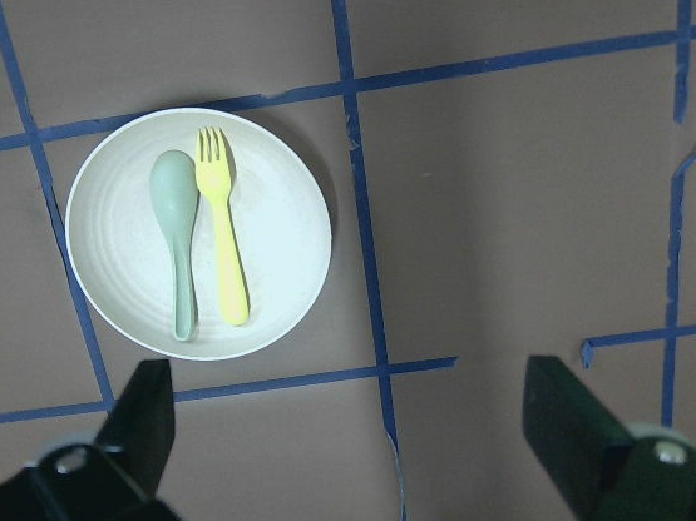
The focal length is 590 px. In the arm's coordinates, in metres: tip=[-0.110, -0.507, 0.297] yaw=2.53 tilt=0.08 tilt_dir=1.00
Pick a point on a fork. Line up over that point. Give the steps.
Fork: at (212, 172)
Spot straight below the gripper: (327, 170)
Gap right in the picture: about -0.084 m
Gap up in the picture: about 0.003 m
Picture right, in the arm's axes = (cos(yaw), sin(yaw)) = (cos(2.53), sin(2.53)) = (-0.819, 0.574)
Picture up, in the arm's axes = (-sin(yaw), cos(yaw)) = (-0.574, -0.819)
Move = gap right * picture right + gap up * picture up = -0.084 * (-0.819, 0.574) + 0.003 * (-0.574, -0.819) = (0.067, -0.051) m
Target = tip + move = (-0.110, -0.507) + (0.067, -0.051) = (-0.043, -0.558) m
Distance to move = sqrt(0.067^2 + (-0.051)^2) = 0.084 m
Lined up already (within 0.02 m)? 0.084 >= 0.02, so no
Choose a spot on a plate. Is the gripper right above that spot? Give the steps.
Plate: at (282, 226)
Spot straight below the gripper: (327, 170)
Gap right in the picture: about -0.035 m
Gap up in the picture: about -0.044 m
Picture right, in the arm's axes = (cos(yaw), sin(yaw)) = (cos(2.53), sin(2.53)) = (-0.819, 0.574)
Picture up, in the arm's axes = (-sin(yaw), cos(yaw)) = (-0.574, -0.819)
Move = gap right * picture right + gap up * picture up = -0.035 * (-0.819, 0.574) + (-0.044) * (-0.574, -0.819) = (0.054, 0.016) m
Target = tip + move = (-0.110, -0.507) + (0.054, 0.016) = (-0.056, -0.491) m
Distance to move = sqrt(0.054^2 + 0.016^2) = 0.056 m
Lined up (within 0.02 m)? 0.056 >= 0.02, so no
